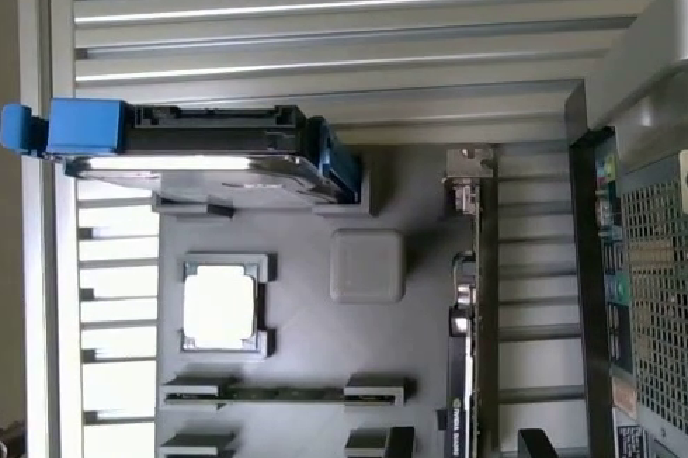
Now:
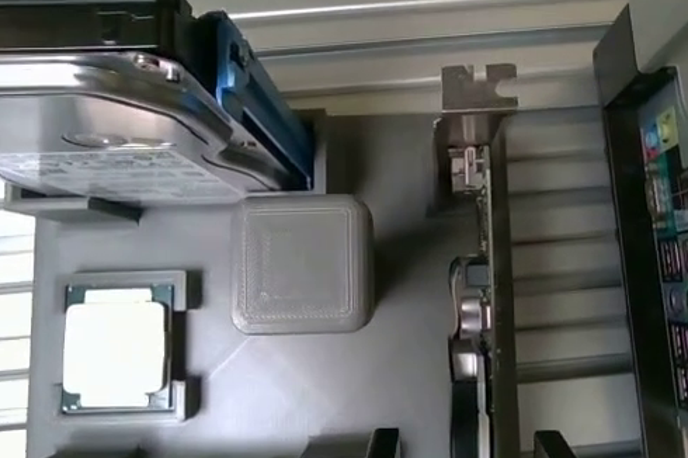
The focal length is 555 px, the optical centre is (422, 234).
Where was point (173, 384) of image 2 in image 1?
[258, 333]
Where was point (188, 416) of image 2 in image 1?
[268, 355]
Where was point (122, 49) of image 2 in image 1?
[278, 152]
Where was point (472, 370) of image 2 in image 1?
[463, 329]
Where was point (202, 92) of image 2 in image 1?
[312, 167]
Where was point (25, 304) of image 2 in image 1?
[153, 273]
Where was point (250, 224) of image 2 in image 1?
[341, 245]
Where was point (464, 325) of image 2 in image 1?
[459, 300]
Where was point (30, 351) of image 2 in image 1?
[157, 307]
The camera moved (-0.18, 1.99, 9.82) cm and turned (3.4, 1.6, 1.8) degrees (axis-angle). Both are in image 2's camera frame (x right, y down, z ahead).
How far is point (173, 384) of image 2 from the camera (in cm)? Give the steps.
In image 1: (258, 333)
Lens distortion: small
Corrected for the turn = (258, 333) rotated by (-3.4, -1.6, -1.8) degrees = (243, 374)
Shift in x = 243 - 173 = 70 px
Pixels from centre = 243 - 422 = -179 px
Depth = (focal length * move right - pixels from centre * move ahead) / shift = (555 * (-0.18) - (-179) * 9.82) / 70 = (-99.9 - (-1757.78)) / 70 = 1657.88 / 70 = 23.7 cm
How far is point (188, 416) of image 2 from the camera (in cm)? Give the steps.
In image 1: (268, 355)
Lens distortion: small
Corrected for the turn = (268, 355) rotated by (-3.4, -1.6, -1.8) degrees = (253, 396)
Shift in x = 253 - 188 = 65 px
Pixels from centre = 253 - 422 = -169 px
Depth = (focal length * move right - pixels from centre * move ahead) / shift = (555 * (-0.18) - (-169) * 9.82) / 65 = (-99.9 - (-1659.58)) / 65 = 1559.68 / 65 = 24.0 cm
